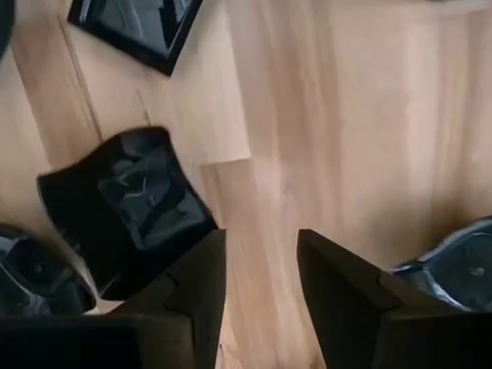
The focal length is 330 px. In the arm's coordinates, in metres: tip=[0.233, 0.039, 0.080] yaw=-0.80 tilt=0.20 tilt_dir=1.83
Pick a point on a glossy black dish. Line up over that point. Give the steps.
Glossy black dish: pixel (8, 276)
Where the gripper would land: (280, 176)
Error right in the picture ~ -0.189 m
Error up in the picture ~ -0.077 m
Picture right, in the arm's axes = (cos(yaw), sin(yaw)) = (cos(-0.80), sin(-0.80)) = (0.697, -0.717)
Picture up, in the arm's axes = (-sin(yaw), cos(yaw)) = (0.717, 0.697)
Move = error right * picture right + error up * picture up = -0.189 * (0.697, -0.717) + (-0.077) * (0.717, 0.697) = (-0.187, 0.082) m
New position = tip + move = (0.233, 0.039) + (-0.187, 0.082) = (0.046, 0.121) m
Distance to move = sqrt((-0.187)**2 + 0.082**2) = 0.204 m
Lined up already (within 0.02 m)? 0.204 >= 0.02, so no
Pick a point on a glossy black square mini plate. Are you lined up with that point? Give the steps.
Glossy black square mini plate: pixel (142, 26)
Where the gripper would land: (280, 176)
Error right in the picture ~ -0.073 m
Error up in the picture ~ 0.082 m
Picture right, in the arm's axes = (cos(yaw), sin(yaw)) = (cos(-0.80), sin(-0.80)) = (0.697, -0.717)
Picture up, in the arm's axes = (-sin(yaw), cos(yaw)) = (0.717, 0.697)
Move = error right * picture right + error up * picture up = -0.073 * (0.697, -0.717) + 0.082 * (0.717, 0.697) = (0.008, 0.109) m
New position = tip + move = (0.233, 0.039) + (0.008, 0.109) = (0.241, 0.148) m
Distance to move = sqrt(0.008**2 + 0.109**2) = 0.109 m
Lined up (within 0.02 m)? 0.109 >= 0.02, so no
